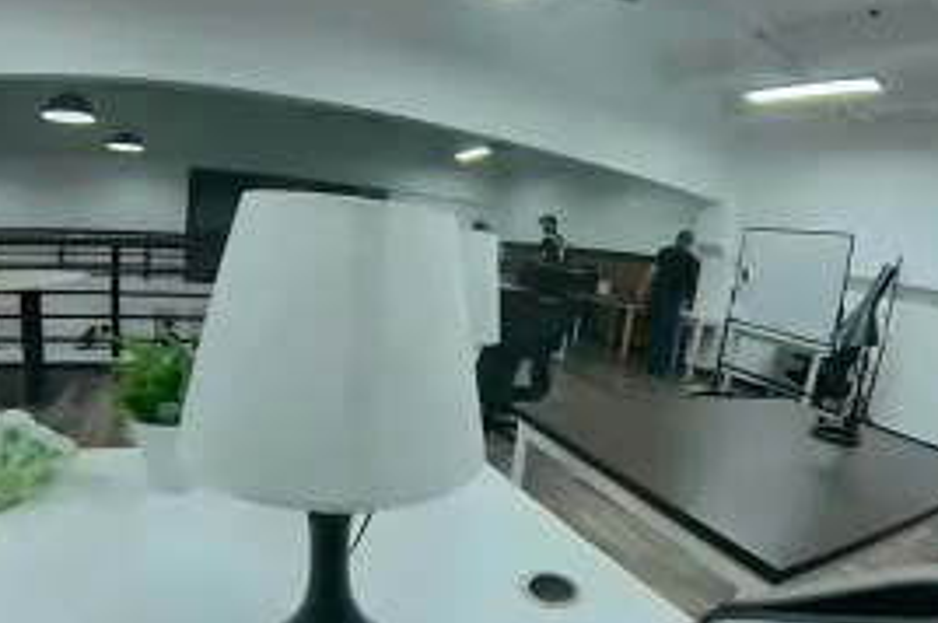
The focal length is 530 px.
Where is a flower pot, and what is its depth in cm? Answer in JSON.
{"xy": [159, 439], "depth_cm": 59.1}
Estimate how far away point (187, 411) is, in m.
0.298
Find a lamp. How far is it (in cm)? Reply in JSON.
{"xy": [330, 390], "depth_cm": 27.1}
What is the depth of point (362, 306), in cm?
27.4
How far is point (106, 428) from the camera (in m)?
2.498
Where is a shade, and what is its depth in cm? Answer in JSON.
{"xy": [477, 246], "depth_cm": 78.3}
